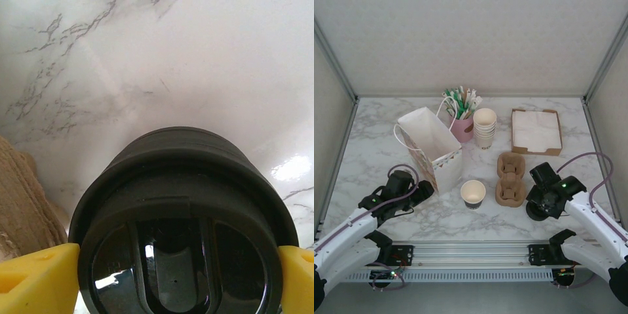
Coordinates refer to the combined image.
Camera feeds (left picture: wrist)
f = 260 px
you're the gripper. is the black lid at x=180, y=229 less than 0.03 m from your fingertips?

Yes.

